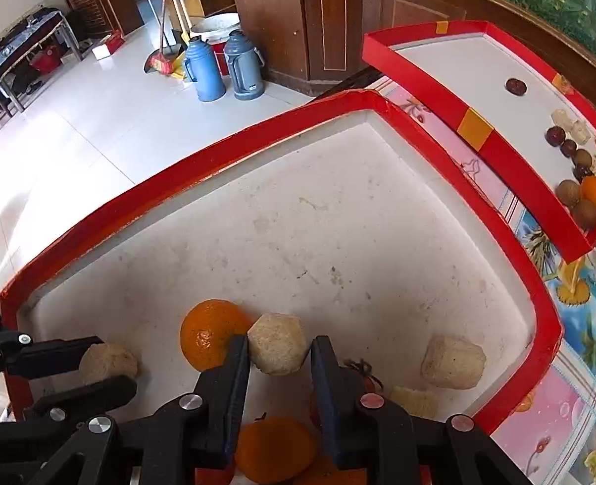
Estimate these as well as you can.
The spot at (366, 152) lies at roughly 7.8 in from the camera.
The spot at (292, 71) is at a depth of 53.1 in.
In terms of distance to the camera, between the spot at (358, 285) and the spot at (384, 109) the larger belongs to the spot at (384, 109).
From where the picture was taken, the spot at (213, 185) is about 7.2 in away.
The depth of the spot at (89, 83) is 72.9 in.
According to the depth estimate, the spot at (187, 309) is 6.1 in from the camera.
